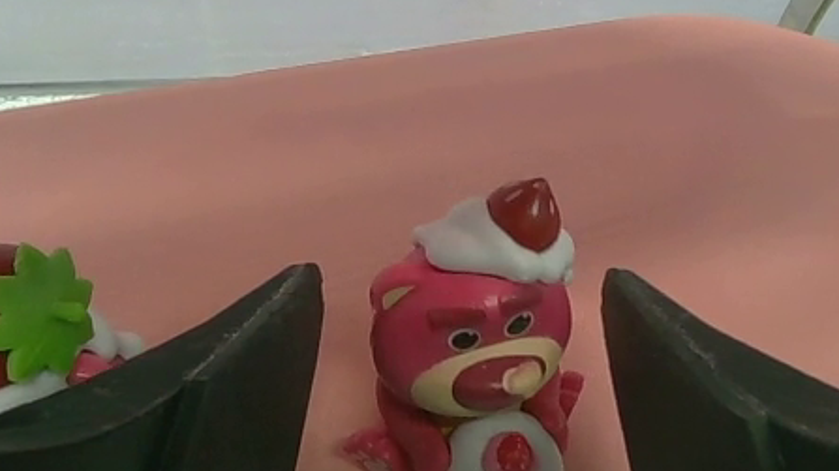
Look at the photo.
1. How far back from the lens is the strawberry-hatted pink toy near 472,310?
About 4.8in
